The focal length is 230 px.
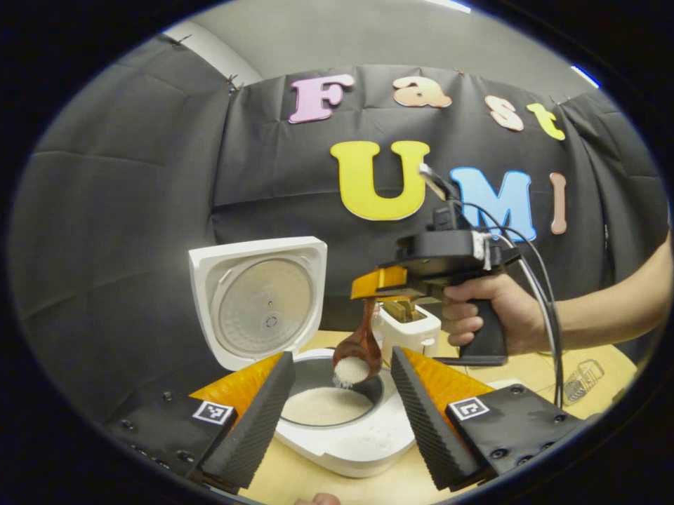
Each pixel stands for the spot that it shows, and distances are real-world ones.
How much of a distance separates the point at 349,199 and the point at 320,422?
0.74m

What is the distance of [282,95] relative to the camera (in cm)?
76.6

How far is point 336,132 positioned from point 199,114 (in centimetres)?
61.5

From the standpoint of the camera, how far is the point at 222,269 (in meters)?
0.27

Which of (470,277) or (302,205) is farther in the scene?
(302,205)

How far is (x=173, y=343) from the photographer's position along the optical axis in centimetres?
54.7

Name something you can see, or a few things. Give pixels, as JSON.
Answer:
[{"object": "wooden table", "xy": [305, 484]}, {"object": "wooden spoon", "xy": [361, 346]}, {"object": "rice cooker", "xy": [341, 428]}]

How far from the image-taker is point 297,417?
33.9 centimetres

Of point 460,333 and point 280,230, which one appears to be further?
point 280,230

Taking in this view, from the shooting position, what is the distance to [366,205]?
75.7 cm

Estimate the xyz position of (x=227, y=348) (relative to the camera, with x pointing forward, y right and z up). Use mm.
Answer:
(309, -184, -180)

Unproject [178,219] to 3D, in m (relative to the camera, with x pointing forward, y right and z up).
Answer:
(0.638, -0.557, 0.135)

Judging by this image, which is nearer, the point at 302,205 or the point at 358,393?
the point at 358,393

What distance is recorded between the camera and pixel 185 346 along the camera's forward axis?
23.39 inches

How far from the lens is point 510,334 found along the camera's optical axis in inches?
5.75

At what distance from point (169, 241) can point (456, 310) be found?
80.4 centimetres

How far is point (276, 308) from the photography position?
0.38m

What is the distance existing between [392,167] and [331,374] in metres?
0.76
